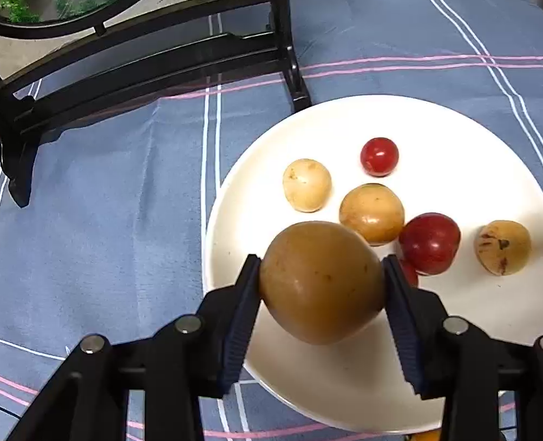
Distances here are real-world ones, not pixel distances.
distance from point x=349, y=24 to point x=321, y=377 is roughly 14.7 inches
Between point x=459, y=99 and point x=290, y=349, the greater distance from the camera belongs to point x=459, y=99.
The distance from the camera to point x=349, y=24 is 13.4 inches.
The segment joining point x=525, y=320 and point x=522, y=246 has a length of 2.1 inches.
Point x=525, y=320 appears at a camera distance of 6.8 inches.
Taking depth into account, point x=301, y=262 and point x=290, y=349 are 4.9 inches apart.
